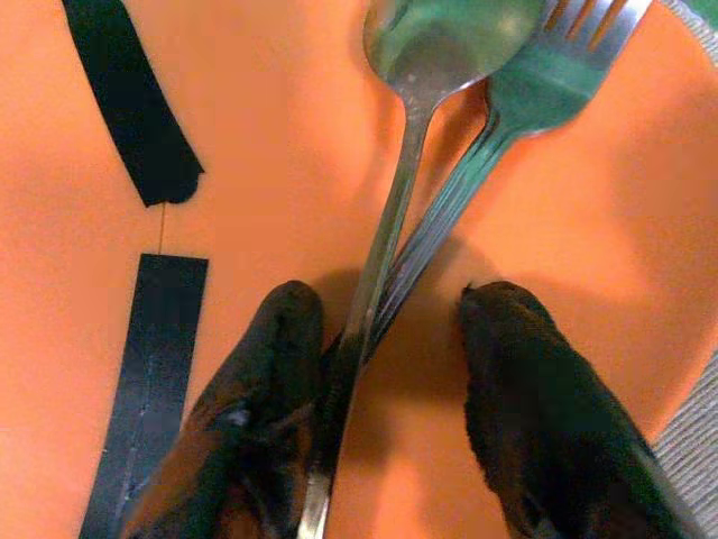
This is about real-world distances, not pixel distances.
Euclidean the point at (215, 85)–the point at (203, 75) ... 5 mm
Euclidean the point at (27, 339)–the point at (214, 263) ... 48 mm
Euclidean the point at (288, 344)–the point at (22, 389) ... 76 mm
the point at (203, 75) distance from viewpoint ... 119 mm
